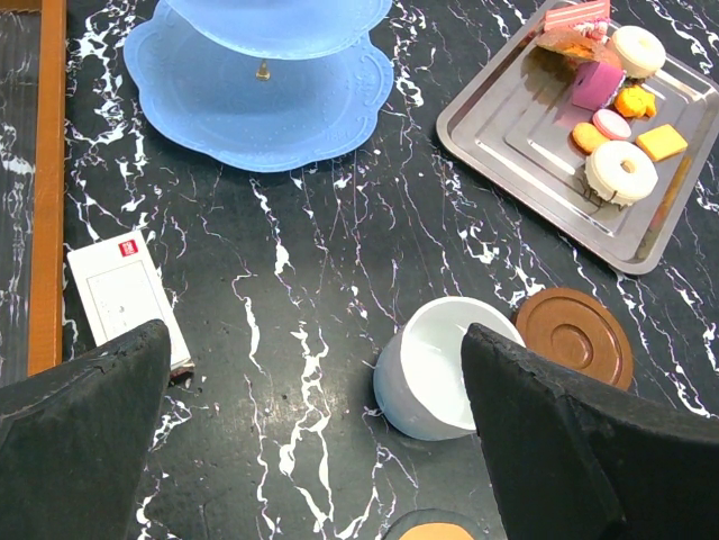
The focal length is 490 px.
- Is the white donut more than 200 mm wide, edge to edge? Return a boolean.
- False
- The silver tray at (518,124) to the pink block at (597,86), how far? Tell me briefly.
- Around 101 mm, point to point.
- what is distance of the pink block to the camera
Tell me briefly.
- Around 535 mm.
